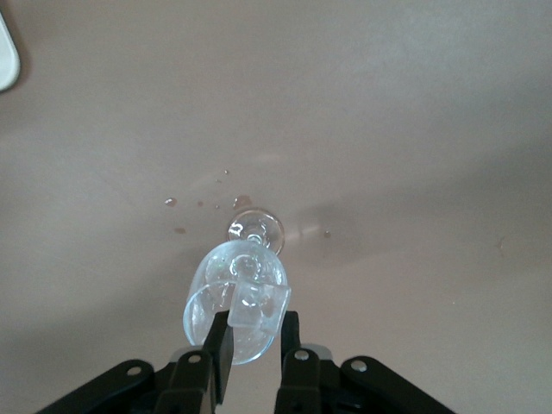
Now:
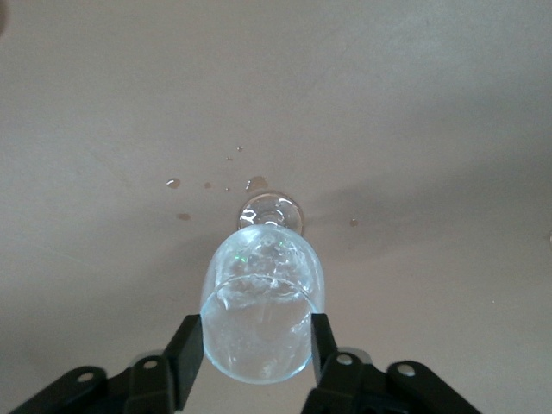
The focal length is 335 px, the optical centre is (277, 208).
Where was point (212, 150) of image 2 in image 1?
[204, 173]
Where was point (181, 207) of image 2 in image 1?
[178, 222]
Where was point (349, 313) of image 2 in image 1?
[326, 314]
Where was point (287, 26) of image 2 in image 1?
[265, 68]
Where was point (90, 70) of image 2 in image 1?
[99, 107]
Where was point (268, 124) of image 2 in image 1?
[251, 151]
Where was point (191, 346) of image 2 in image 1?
on the gripper
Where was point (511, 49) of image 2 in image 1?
[457, 85]
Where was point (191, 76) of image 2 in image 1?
[184, 111]
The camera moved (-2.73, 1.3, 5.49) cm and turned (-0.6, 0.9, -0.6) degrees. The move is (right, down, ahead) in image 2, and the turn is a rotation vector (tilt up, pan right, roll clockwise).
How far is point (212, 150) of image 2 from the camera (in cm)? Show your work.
Same point in image 1: (204, 173)
Lens distortion: small
With the camera's turn undone = (204, 173) rotated by (0.6, -0.9, 0.6) degrees = (199, 169)
Parallax in y = 169 - 150 = 19 px
Pixels from centre = 169 - 208 = -39 px
Depth = (focal length · move down - pixels from centre · move ahead) / parallax = (335 · 1.3 - (-39) · 5.49) / 19 = (435.5 - (-214.11)) / 19 = 649.61 / 19 = 34.2 cm
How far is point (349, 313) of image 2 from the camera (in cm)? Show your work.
Same point in image 1: (326, 314)
Lens distortion: small
With the camera's turn undone = (326, 314) rotated by (0.6, -0.9, 0.6) degrees = (319, 310)
Parallax in x = 319 - 349 = -30 px
Pixels from centre = 319 - 277 = 42 px
Depth = (focal length · move right - pixels from centre · move ahead) / parallax = (335 · (-2.73) - 42 · 5.49) / (-30) = (-914.55 - 230.58) / (-30) = -1145.13 / (-30) = 38.2 cm
